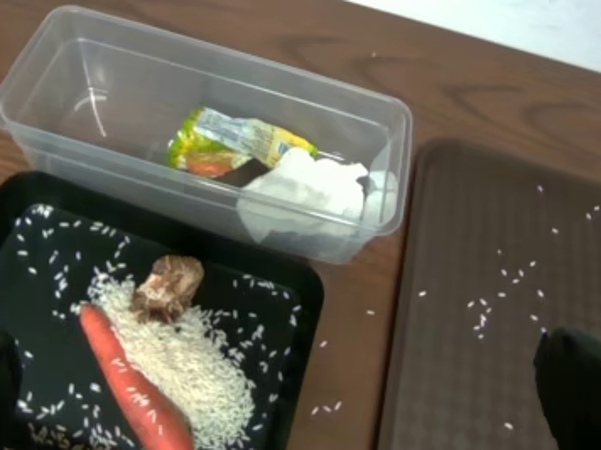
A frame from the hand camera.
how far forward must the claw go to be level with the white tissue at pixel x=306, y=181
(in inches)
14.1 inches more.

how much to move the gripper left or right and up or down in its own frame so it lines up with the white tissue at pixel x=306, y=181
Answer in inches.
The gripper should go 0.8 inches right and 6.1 inches down.

